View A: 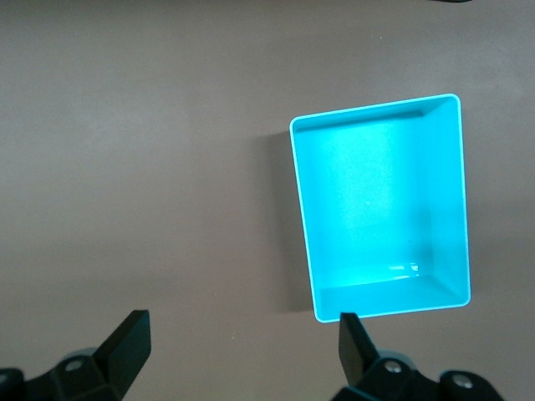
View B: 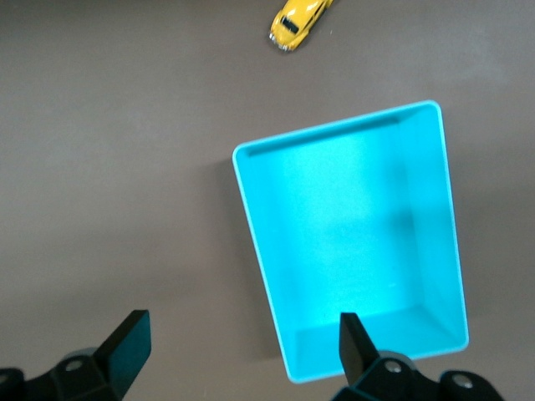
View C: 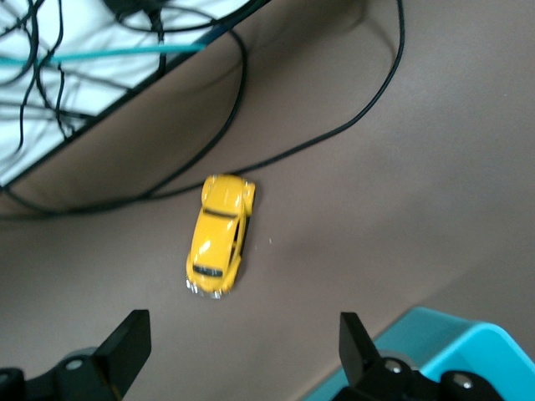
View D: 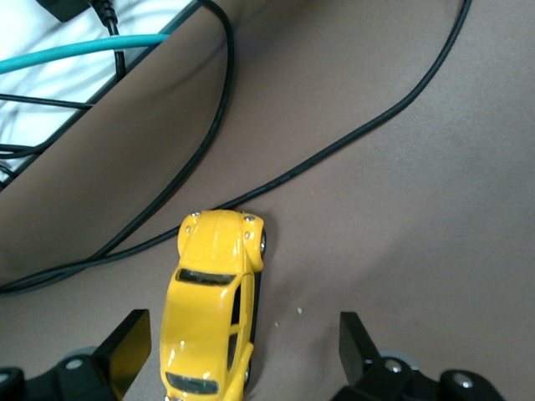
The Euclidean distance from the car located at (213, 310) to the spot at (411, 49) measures 7.8 inches.
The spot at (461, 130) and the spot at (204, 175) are 6.2 inches apart.
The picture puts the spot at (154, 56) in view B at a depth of 17.7 inches.
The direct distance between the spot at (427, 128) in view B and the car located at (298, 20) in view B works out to 8.4 inches.
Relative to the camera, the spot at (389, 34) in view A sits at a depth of 21.1 inches.
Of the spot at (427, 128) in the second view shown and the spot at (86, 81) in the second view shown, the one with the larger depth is the spot at (86, 81) in the second view shown.
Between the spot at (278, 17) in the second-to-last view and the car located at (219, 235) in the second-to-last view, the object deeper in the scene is the spot at (278, 17) in the second-to-last view.
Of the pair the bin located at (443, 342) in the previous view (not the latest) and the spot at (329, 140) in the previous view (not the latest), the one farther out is the spot at (329, 140) in the previous view (not the latest).
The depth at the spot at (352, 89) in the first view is 21.7 inches.
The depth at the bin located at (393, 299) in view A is 21.0 inches.
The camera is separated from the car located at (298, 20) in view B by 16.4 inches.
